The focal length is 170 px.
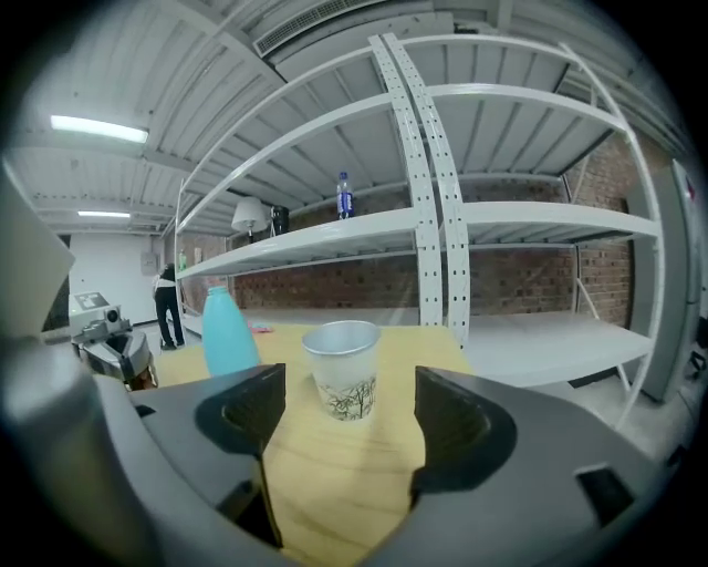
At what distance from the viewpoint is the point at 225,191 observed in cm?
74.6

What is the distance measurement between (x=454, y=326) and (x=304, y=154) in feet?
2.851

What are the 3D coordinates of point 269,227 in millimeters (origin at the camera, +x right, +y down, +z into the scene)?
(-759, -531, 1444)

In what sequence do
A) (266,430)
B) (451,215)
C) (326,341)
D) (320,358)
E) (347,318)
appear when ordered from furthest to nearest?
(347,318) > (451,215) > (326,341) > (320,358) > (266,430)

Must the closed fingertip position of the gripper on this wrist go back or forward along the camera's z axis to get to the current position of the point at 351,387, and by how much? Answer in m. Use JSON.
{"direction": "forward", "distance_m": 0.021}

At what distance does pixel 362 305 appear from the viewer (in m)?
1.128

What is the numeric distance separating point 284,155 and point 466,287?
0.858 metres

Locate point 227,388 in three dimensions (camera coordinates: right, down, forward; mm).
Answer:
(-48, 41, 50)

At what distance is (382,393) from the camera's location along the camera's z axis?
0.607ft

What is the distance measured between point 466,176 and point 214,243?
9.024 ft

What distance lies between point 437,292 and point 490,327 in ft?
1.793

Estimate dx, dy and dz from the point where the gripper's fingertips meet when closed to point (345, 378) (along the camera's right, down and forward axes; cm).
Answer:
(0.3, 2.3, 1.9)

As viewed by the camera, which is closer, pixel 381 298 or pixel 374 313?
pixel 374 313

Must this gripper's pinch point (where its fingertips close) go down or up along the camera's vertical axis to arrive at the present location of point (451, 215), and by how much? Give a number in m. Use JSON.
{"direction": "up", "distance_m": 0.209}

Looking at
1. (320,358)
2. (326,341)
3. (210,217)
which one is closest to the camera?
(320,358)

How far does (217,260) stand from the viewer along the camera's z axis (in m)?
0.714

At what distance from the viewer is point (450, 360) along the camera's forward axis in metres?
0.233

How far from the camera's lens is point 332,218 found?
117.8 cm

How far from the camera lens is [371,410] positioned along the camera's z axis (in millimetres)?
156

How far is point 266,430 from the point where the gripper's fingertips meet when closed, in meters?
0.060

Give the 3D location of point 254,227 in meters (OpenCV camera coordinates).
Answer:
(-0.597, -0.354, 0.941)

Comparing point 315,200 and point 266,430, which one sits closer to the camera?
point 266,430

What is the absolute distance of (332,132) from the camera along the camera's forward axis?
507mm

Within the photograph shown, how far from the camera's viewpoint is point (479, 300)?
0.841 metres

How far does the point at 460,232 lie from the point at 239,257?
77.2 cm

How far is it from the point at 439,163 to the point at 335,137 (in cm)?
45.1

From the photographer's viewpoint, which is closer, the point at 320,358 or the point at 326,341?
the point at 320,358
